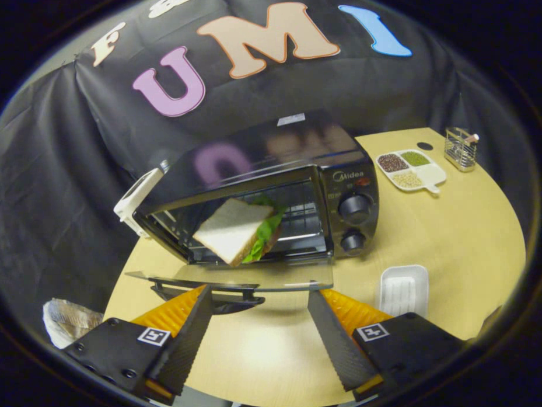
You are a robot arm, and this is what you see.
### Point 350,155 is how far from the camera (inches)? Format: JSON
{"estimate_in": 6.9}

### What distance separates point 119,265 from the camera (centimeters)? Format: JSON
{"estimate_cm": 66.9}

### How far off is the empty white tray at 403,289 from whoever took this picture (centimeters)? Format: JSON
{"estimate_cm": 20.5}

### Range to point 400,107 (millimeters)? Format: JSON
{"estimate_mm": 490}

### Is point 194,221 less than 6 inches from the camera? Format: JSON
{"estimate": false}

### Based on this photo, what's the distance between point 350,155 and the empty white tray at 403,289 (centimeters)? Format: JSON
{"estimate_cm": 23.3}

